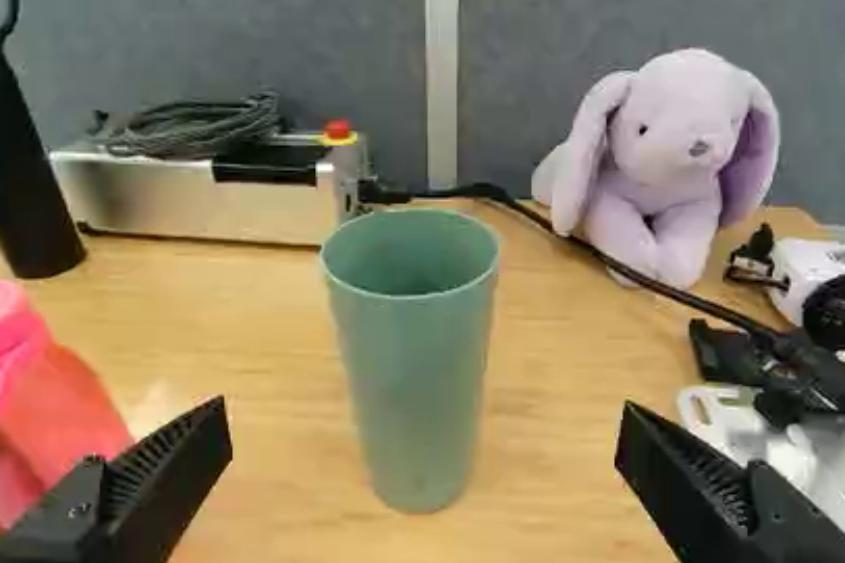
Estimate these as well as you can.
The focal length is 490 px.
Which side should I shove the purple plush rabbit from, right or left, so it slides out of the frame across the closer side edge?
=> Left
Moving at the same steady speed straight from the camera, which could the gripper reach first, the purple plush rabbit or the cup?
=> The cup
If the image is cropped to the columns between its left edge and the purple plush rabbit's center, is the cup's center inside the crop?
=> Yes
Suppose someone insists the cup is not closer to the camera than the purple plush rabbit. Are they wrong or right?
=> Wrong
